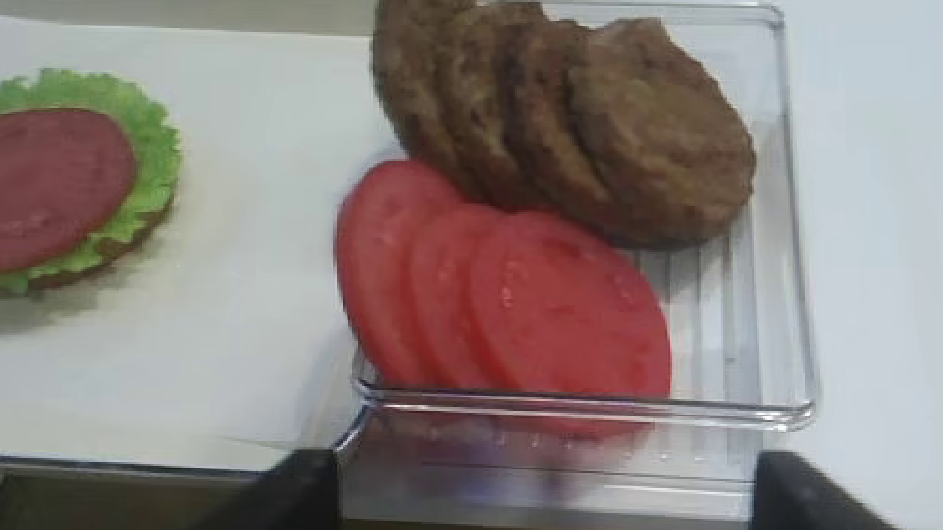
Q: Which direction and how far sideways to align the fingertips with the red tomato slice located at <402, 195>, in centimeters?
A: Left 4.4 cm
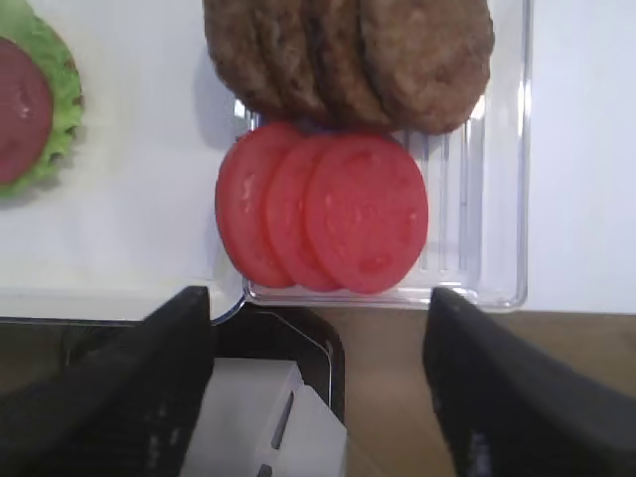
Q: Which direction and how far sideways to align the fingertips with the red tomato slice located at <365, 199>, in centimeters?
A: Right 2.4 cm
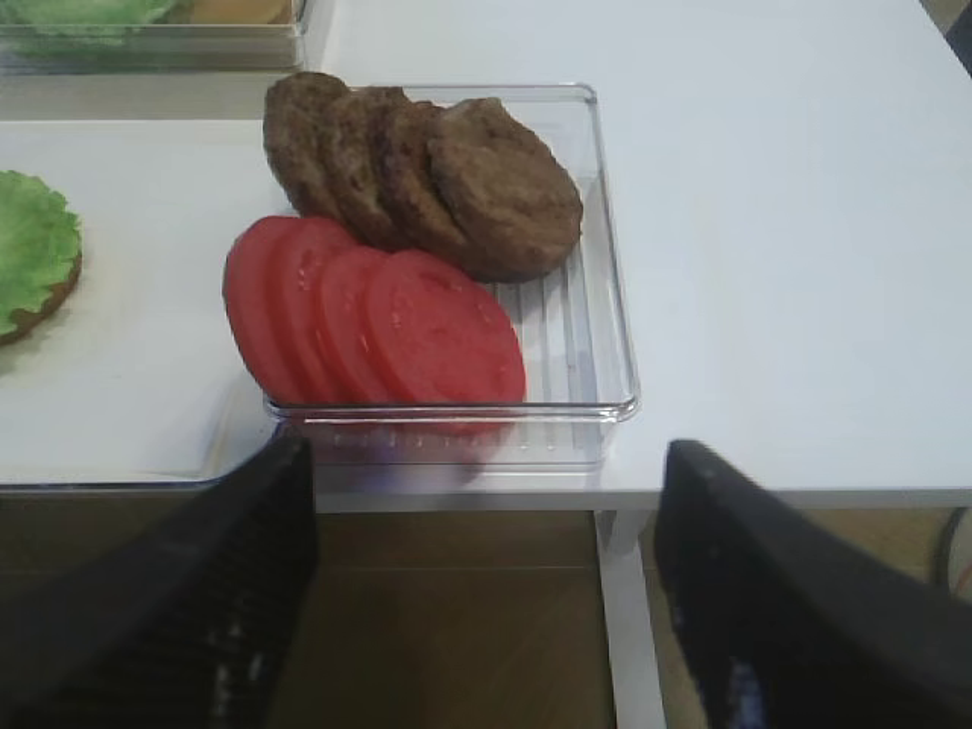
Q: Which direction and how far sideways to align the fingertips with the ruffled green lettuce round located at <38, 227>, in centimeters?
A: Left 20.7 cm
